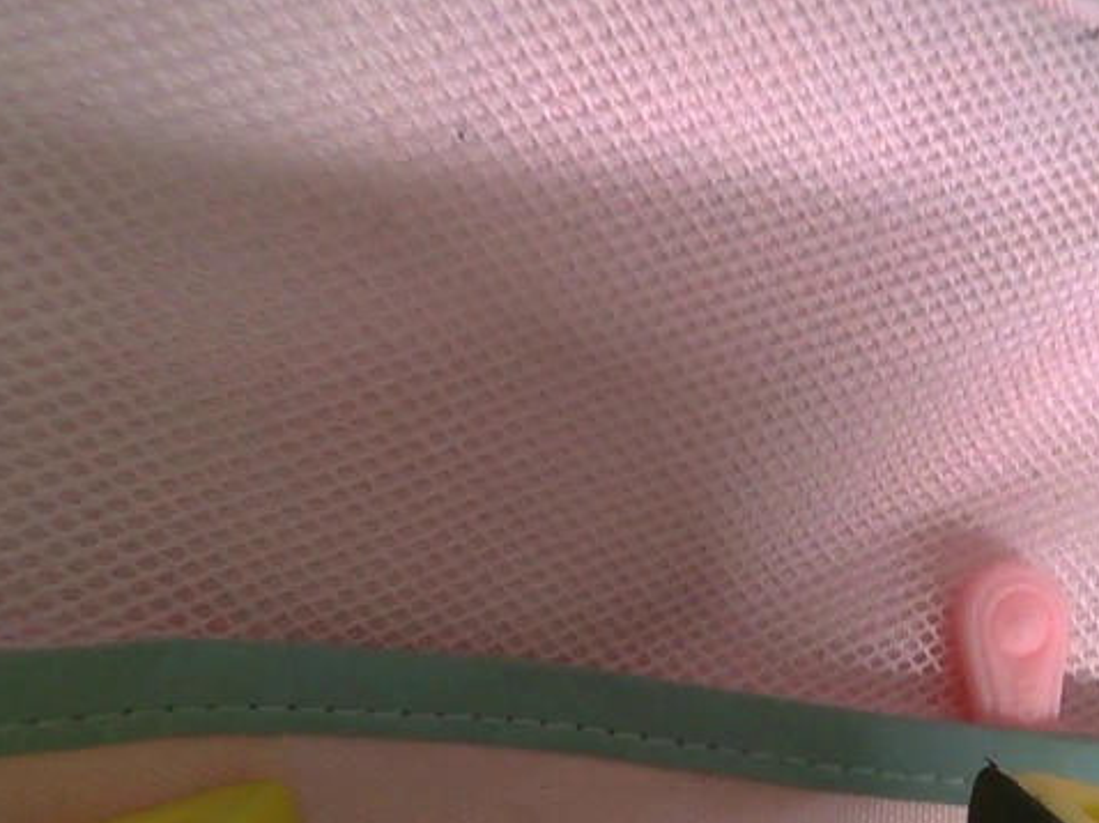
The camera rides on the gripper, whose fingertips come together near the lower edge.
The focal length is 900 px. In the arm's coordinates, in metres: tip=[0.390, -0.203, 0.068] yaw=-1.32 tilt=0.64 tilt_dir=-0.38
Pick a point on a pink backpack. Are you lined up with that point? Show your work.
Pink backpack: pixel (479, 389)
Going straight down, the gripper lands at: (625, 811)
Gap right in the image ≈ -0.016 m
Gap up in the image ≈ 0.044 m
Image right, in the arm's axes = (cos(yaw), sin(yaw)) = (cos(-1.32), sin(-1.32)) = (0.248, -0.969)
Image up, in the arm's axes = (-sin(yaw), cos(yaw)) = (0.969, 0.248)
Move = gap right * image right + gap up * image up = -0.016 * (0.248, -0.969) + 0.044 * (0.969, 0.248) = (0.039, 0.026) m
Target = tip + move = (0.390, -0.203) + (0.039, 0.026) = (0.429, -0.177) m
Length of the move = sqrt(0.039^2 + 0.026^2) = 0.047 m
Lined up (within 0.02 m)? 0.047 >= 0.02, so no
